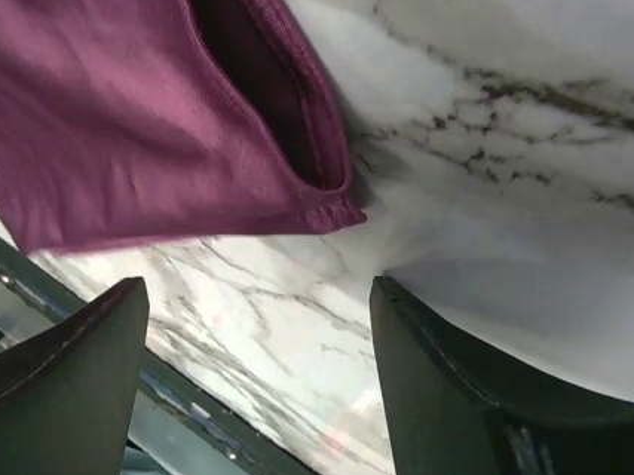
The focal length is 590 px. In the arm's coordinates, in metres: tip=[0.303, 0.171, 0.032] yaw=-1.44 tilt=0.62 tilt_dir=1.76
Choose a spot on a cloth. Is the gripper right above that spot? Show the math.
Cloth: pixel (77, 25)
Going straight down, the gripper lands at: (300, 240)
Offset right in the picture ~ -0.061 m
Offset up in the picture ~ 0.047 m
Picture right, in the arm's axes = (cos(yaw), sin(yaw)) = (cos(-1.44), sin(-1.44)) = (0.130, -0.991)
Picture up, in the arm's axes = (-sin(yaw), cos(yaw)) = (0.991, 0.130)
Move = offset right * picture right + offset up * picture up = -0.061 * (0.130, -0.991) + 0.047 * (0.991, 0.130) = (0.039, 0.067) m
Target = tip + move = (0.303, 0.171) + (0.039, 0.067) = (0.342, 0.238) m
Distance to move = sqrt(0.039**2 + 0.067**2) = 0.078 m
Lined up (within 0.02 m)? 0.078 >= 0.02, so no
